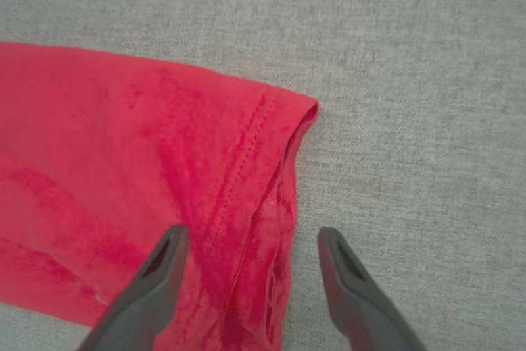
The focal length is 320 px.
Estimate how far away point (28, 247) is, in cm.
16.7
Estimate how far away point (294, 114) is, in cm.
11.6
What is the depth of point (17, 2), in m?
0.165
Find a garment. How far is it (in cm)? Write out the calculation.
Position in the image: (20, 157)
Edges: (32, 309), (72, 48)
Apparent span = √((72 - 32)² + (309 - 48)²) = 264 px
Physical span ≈ 13.3 cm
Distance = focal length · physical span / apparent span = 320 · 13.3 / 264 = 16.1 cm
